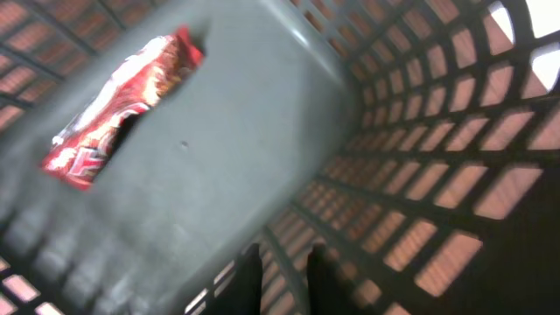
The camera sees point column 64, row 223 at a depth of 10.7 inches.
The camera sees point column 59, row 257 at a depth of 10.5 inches.
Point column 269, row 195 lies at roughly 11.8 inches from the camera.
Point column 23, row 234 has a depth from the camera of 10.4 inches.
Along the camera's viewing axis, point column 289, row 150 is 12.0 inches out.
